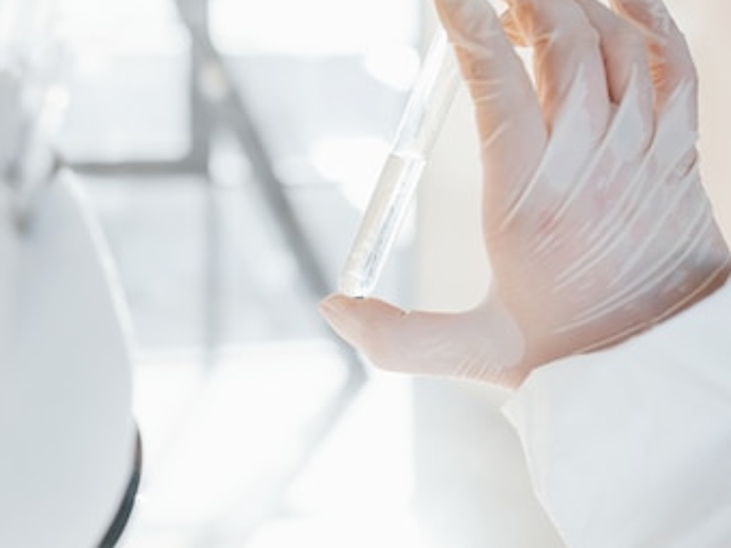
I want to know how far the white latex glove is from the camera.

21.1 inches

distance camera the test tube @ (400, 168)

21.4 inches

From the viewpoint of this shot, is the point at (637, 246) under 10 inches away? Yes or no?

no

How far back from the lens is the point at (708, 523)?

20.5 inches

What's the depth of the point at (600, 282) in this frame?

21.7 inches

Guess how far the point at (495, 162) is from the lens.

21.1 inches

